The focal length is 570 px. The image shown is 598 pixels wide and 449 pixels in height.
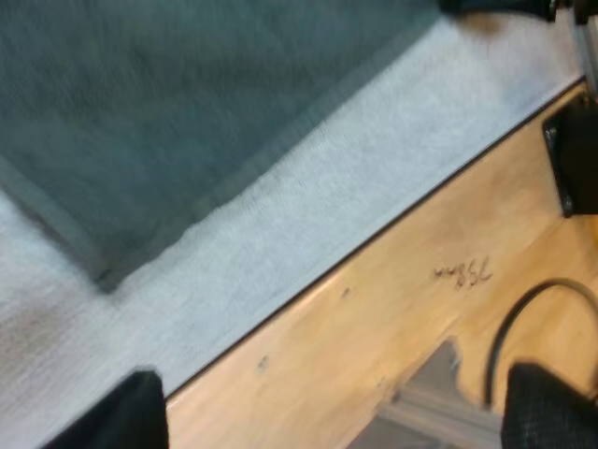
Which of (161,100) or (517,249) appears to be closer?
(161,100)

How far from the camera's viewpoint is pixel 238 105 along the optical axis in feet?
0.973

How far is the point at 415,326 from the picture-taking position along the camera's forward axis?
15.36 inches

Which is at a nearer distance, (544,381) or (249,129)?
(544,381)

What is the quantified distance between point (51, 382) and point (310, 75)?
0.206 meters

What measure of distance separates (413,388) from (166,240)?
0.688 feet

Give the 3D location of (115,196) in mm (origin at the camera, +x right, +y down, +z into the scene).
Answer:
(-88, -17, 258)

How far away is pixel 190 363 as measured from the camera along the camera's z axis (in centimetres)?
28.2

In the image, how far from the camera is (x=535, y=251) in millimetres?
487

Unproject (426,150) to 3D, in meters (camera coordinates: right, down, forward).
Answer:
(0.079, -0.058, 0.391)

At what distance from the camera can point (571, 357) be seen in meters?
0.537

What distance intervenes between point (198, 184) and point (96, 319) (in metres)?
0.079

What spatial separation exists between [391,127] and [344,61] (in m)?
0.055

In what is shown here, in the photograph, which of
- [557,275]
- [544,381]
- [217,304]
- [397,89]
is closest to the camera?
[544,381]

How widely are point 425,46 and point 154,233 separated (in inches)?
9.01

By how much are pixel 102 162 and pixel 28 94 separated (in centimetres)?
3.9

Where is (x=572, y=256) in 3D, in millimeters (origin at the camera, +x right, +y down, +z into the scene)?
(241, 20, 529)

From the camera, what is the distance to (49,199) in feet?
0.788

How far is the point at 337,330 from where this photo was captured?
344mm

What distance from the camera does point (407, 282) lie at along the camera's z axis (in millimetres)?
384

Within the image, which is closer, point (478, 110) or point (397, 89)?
point (397, 89)

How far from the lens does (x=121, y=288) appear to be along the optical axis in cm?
26.0

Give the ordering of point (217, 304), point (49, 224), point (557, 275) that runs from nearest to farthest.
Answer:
point (49, 224)
point (217, 304)
point (557, 275)
